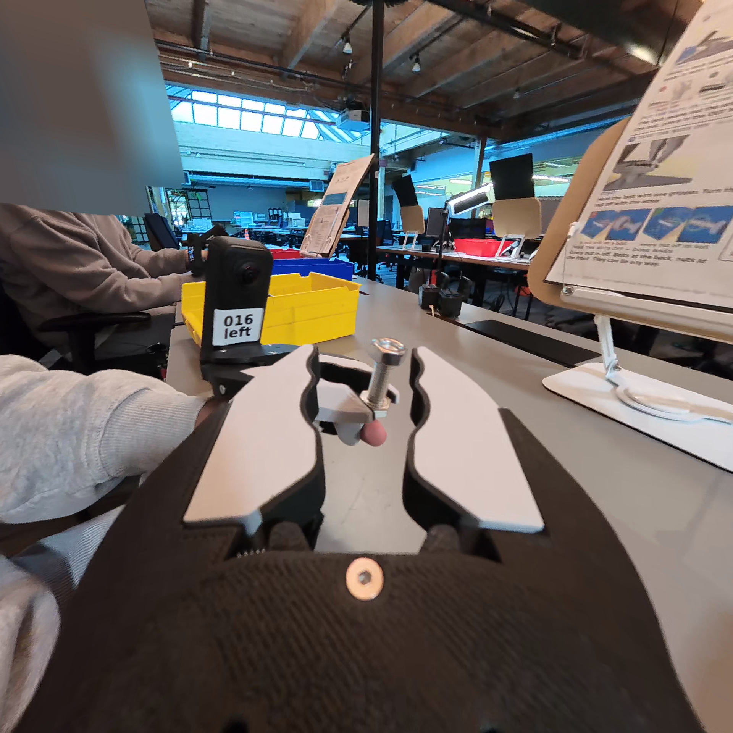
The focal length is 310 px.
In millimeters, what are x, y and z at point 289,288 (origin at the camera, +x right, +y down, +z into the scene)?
(-180, -183, 718)

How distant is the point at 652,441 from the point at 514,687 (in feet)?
1.363

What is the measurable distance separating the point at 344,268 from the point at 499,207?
1494 millimetres

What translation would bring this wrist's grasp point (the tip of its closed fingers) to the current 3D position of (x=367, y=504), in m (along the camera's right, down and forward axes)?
(0.001, 0.122, 0.110)

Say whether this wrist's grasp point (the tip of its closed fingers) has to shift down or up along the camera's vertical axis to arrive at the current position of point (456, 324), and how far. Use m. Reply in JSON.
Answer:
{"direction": "up", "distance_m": 0.090}

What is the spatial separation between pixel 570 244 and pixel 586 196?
2.50 inches

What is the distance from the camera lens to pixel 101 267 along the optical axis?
2.544 feet

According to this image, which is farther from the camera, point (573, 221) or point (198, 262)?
point (198, 262)

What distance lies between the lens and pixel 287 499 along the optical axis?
0.067 metres

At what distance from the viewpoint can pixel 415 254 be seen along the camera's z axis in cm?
263.9

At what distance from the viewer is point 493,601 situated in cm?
4.8

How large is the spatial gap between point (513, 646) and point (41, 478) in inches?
13.84

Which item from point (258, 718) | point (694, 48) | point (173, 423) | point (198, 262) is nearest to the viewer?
point (258, 718)

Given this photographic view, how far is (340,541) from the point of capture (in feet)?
0.743

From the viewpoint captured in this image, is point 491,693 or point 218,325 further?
point 218,325

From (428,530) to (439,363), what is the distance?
0.058 m

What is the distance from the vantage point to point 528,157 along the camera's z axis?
165.6 centimetres

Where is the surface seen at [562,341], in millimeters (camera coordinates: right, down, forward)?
(397, -51, 623)

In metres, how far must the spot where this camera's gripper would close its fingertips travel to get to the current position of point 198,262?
0.962

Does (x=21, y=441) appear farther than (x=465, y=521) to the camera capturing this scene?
Yes

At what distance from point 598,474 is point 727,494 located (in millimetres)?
100

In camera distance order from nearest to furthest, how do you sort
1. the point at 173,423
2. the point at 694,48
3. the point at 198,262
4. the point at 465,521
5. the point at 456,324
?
the point at 465,521 < the point at 173,423 < the point at 694,48 < the point at 456,324 < the point at 198,262

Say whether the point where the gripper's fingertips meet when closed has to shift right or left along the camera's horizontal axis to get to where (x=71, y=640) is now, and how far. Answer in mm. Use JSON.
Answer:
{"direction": "left", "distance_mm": 44}

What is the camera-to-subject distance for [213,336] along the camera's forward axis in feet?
0.776

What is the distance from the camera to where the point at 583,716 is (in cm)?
3.8

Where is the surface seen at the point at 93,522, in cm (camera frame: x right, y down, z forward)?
(-28.9, 16.5, 32.6)

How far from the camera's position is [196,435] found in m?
0.082
